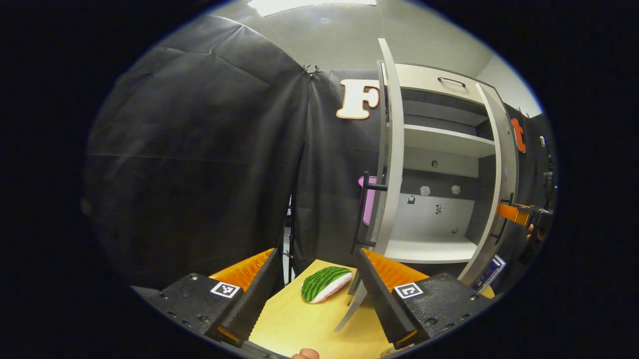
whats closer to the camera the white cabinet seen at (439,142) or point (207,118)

Point (207,118).

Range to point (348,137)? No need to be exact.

74 centimeters.

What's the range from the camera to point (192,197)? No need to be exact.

33 centimeters.

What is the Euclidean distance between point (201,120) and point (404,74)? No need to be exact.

62 centimeters.

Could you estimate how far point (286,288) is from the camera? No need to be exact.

55 centimeters.

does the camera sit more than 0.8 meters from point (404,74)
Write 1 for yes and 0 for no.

0

